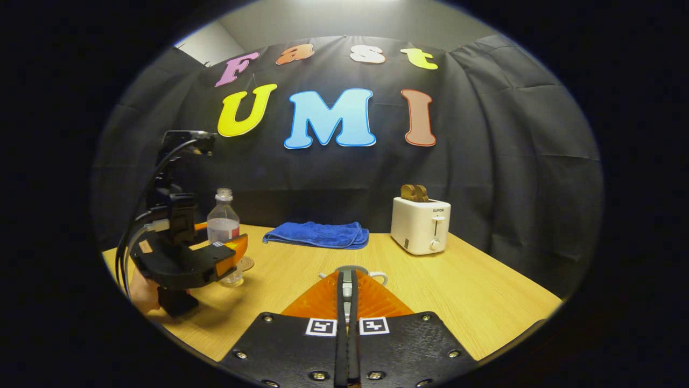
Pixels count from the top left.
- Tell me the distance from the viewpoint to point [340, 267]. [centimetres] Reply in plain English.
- Relative to the camera, point [340, 267] sits at a depth of 34.7 cm.
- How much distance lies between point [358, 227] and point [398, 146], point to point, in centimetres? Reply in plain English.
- Point [358, 227] and point [398, 146] sit about 37.6 cm from each other.
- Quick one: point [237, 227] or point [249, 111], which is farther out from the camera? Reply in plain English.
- Seen from the camera, of point [249, 111] and point [237, 227] the further one is point [249, 111].
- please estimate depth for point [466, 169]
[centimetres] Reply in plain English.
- From the viewpoint of this photo, point [466, 169] is 57.9 cm away.
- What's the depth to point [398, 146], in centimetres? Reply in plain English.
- In this image, the depth of point [398, 146] is roughly 61.2 cm.
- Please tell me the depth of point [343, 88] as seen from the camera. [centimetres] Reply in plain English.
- Looking through the camera, point [343, 88] is about 58.9 cm away.
